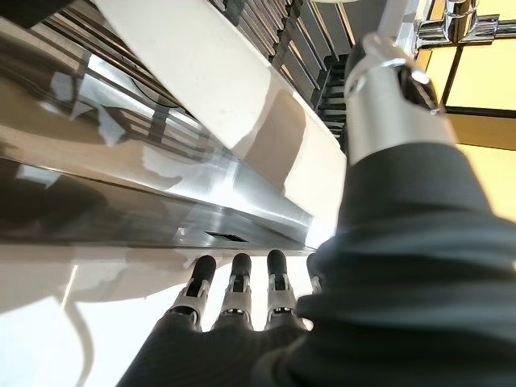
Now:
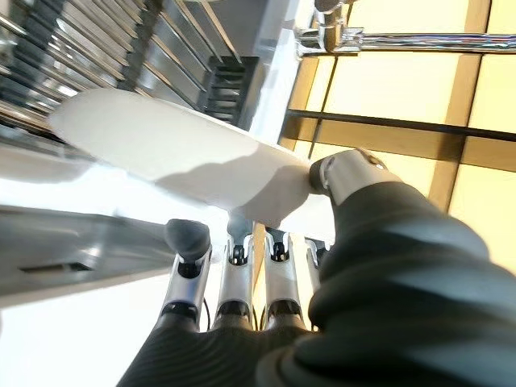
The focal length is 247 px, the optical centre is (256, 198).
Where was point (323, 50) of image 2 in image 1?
[447, 41]
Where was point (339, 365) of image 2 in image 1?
on the gripper
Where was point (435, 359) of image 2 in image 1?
on the gripper
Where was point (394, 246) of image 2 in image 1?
on the gripper
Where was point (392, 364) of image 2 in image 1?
on the gripper
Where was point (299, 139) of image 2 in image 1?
hidden
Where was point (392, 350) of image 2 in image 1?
on the gripper
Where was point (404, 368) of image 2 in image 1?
on the gripper
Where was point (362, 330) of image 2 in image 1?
on the gripper
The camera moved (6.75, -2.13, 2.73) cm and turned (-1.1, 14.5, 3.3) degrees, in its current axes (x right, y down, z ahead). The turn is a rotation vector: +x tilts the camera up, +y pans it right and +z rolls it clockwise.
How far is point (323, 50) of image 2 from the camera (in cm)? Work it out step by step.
Match in image 1: (447, 41)
Lens distortion: small
Corrected for the turn = (447, 41) rotated by (1.1, -14.5, -3.3) degrees = (356, 49)
Disparity in x = 356 - 323 = 33 px
Pixels from centre = 356 - 256 = 100 px
Depth = (focal length * move right - pixels from centre * move ahead) / disparity = (247 * 6.75 - 100 * 2.73) / 33 = (1667.25 - 273) / 33 = 1394.25 / 33 = 42.2 cm
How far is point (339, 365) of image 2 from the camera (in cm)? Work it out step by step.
Match in image 1: it moves with the camera, so can't triangulate
Estimated depth ≈ 4.7 cm
